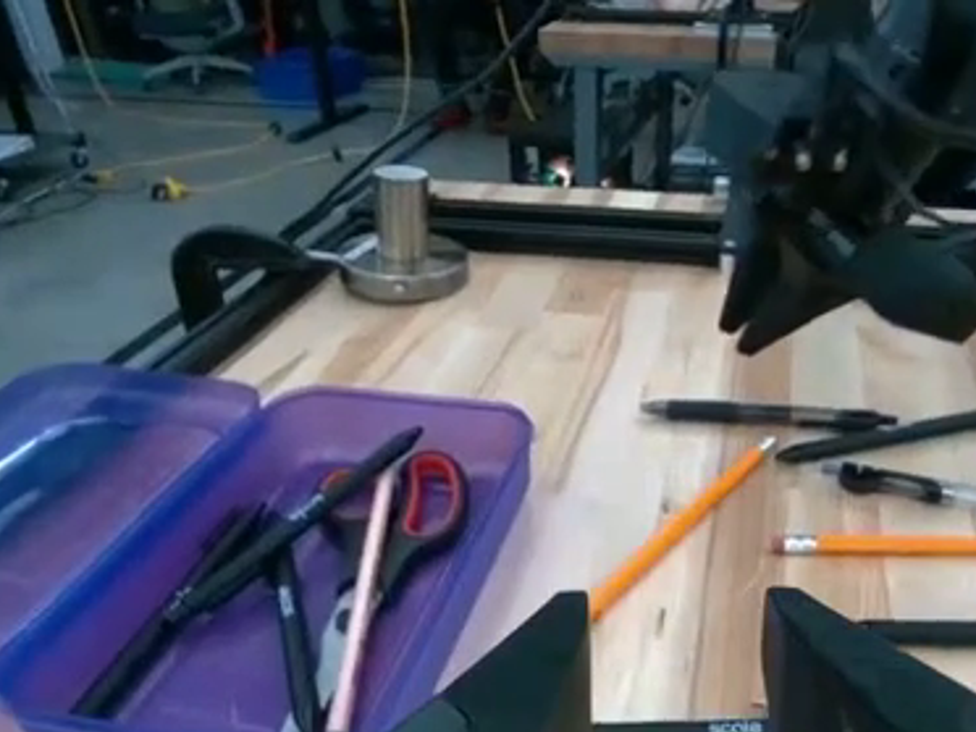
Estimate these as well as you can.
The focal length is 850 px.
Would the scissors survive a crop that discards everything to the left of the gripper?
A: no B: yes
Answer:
A
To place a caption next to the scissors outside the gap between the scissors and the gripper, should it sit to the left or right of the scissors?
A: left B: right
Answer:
A
